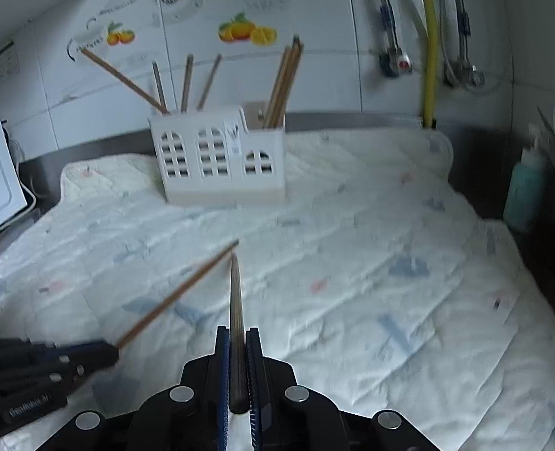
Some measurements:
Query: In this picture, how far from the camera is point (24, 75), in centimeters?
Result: About 46.7cm.
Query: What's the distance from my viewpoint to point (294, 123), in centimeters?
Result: It's about 49.7cm away.
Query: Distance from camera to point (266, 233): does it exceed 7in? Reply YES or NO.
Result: YES
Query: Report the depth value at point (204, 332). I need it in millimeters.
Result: It's roughly 220mm from the lens.
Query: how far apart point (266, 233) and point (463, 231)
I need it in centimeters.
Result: I'd say 25.2cm.
